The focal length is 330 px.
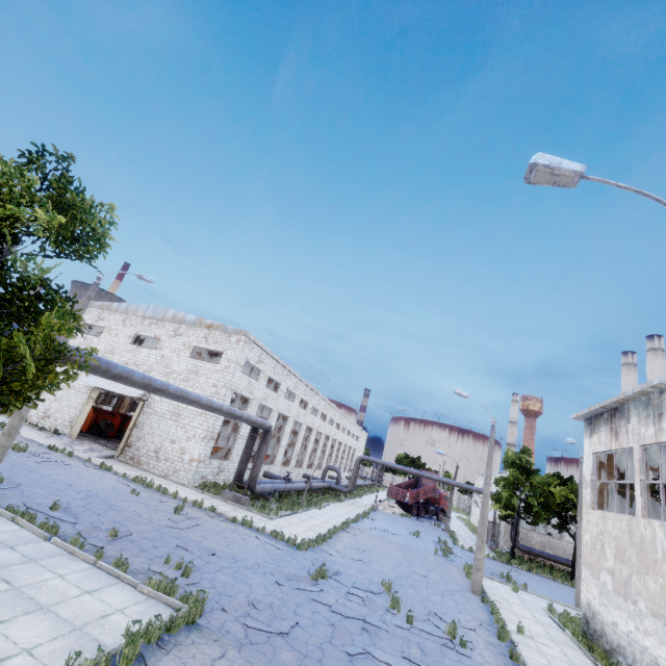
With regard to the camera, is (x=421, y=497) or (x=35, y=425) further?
(x=421, y=497)

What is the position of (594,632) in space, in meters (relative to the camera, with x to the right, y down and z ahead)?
(10.97, 12.54, 13.95)

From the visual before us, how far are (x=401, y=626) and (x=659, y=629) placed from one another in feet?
26.7

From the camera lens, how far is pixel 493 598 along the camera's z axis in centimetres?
1677

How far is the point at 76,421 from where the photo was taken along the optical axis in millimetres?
26484

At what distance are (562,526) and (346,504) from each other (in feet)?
64.7

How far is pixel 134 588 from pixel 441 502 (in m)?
45.5

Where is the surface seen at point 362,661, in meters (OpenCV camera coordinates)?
(0.75, 8.25, 8.37)

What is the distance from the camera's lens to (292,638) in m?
8.48

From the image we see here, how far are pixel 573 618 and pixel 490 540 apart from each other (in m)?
22.4

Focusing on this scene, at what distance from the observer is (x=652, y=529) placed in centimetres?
1155

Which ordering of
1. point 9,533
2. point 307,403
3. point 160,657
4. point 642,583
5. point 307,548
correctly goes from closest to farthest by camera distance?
1. point 160,657
2. point 9,533
3. point 642,583
4. point 307,548
5. point 307,403

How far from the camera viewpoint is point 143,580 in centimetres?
916

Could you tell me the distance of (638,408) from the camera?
13.5 metres

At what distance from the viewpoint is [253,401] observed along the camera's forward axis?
1122 inches

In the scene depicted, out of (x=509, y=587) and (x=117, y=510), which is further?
(x=509, y=587)

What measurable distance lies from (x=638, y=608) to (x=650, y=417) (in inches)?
261

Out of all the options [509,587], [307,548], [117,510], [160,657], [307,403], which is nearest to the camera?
[160,657]

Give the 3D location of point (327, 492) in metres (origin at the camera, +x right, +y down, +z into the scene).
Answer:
(-0.68, 18.86, 39.31)

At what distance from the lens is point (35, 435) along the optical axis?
79.9 feet

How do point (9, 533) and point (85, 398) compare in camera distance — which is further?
point (85, 398)

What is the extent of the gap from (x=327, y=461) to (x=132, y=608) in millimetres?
50282

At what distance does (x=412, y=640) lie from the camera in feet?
33.1
